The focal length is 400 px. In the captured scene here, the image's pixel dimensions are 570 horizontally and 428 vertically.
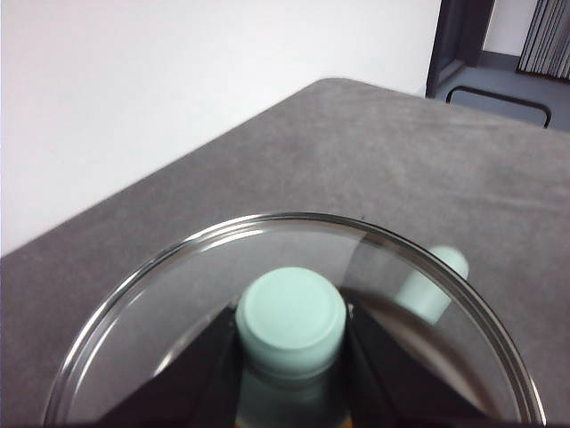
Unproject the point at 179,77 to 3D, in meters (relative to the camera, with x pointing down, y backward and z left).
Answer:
(-0.186, -0.550, 0.152)

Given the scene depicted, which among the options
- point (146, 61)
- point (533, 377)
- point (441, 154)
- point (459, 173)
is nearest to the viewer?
point (533, 377)

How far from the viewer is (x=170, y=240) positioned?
0.461m

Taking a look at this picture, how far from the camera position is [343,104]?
0.727m

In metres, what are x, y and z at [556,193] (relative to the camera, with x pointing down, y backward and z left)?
(-0.028, -0.523, -0.340)

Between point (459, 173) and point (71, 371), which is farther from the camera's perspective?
point (459, 173)

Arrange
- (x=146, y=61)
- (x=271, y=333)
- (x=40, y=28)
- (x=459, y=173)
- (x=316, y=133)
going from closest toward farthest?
(x=271, y=333) → (x=40, y=28) → (x=146, y=61) → (x=459, y=173) → (x=316, y=133)

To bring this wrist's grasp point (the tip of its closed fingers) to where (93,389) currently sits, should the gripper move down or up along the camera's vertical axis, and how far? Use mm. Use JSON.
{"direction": "down", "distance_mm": 32}

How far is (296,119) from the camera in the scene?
686 millimetres

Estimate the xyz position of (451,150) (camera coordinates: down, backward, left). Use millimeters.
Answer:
(-96, -605, -237)

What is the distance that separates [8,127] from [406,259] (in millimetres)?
418

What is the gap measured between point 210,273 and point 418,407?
0.415 ft

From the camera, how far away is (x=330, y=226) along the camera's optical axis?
192 millimetres

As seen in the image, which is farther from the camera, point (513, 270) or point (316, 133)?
point (316, 133)

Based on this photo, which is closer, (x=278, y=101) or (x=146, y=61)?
(x=146, y=61)

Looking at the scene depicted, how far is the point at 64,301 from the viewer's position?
39.7 centimetres

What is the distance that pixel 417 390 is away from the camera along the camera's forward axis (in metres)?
0.074

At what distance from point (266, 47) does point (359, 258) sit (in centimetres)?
56.6

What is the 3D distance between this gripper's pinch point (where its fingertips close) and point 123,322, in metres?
0.077

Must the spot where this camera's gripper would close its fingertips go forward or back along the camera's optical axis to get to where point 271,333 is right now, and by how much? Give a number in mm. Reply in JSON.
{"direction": "back", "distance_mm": 21}

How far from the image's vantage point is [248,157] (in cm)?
59.6

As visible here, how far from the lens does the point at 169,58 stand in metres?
0.527

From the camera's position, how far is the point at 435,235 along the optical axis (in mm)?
465

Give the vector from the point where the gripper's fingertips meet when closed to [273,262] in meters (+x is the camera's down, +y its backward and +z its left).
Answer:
(-0.007, -0.066, 0.009)

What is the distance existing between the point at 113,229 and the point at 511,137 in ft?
1.927

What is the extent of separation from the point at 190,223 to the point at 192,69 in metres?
0.226

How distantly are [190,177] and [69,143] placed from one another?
0.493ft
